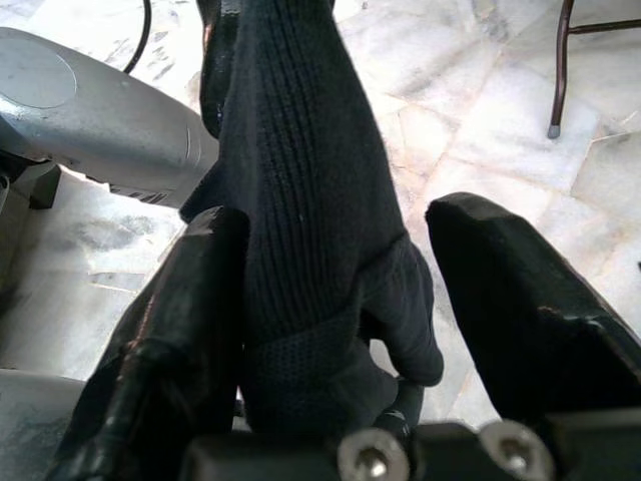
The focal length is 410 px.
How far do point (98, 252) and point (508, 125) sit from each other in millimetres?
1048

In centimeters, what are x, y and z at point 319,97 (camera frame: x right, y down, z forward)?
(0.0, -2.2, 6.5)

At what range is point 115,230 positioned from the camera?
1.002m

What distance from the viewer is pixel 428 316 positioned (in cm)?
16.1

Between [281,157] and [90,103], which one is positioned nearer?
[281,157]

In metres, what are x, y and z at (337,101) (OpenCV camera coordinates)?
(0.003, -0.022, 0.067)

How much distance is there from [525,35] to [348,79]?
4.264 feet

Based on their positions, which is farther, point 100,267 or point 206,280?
point 100,267

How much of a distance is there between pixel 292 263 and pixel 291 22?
0.038 metres

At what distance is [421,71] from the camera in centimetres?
112.0

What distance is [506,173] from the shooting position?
3.099ft

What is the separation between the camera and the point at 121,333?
0.198 ft

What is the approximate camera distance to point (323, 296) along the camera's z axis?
0.072 m

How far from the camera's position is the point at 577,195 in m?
0.902

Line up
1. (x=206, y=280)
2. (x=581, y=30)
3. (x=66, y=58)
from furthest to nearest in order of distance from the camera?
(x=581, y=30) → (x=66, y=58) → (x=206, y=280)

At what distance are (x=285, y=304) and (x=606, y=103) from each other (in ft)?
3.937

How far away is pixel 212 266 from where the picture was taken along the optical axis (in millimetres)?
68

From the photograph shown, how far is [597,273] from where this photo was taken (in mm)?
826

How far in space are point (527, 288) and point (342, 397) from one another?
0.137ft

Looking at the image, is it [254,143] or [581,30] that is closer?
[254,143]

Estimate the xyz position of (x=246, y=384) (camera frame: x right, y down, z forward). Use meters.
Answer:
(-0.014, 0.028, 0.076)

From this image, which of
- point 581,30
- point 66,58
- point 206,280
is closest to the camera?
point 206,280

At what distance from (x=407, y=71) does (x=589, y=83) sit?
0.454 metres
